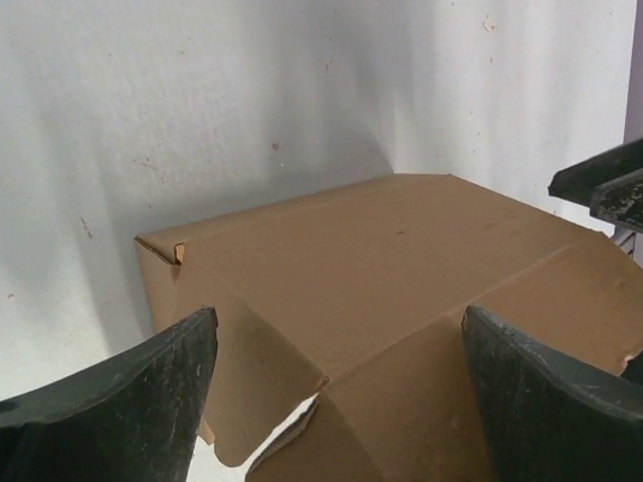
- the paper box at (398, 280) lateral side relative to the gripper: right
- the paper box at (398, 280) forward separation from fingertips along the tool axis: 20 mm
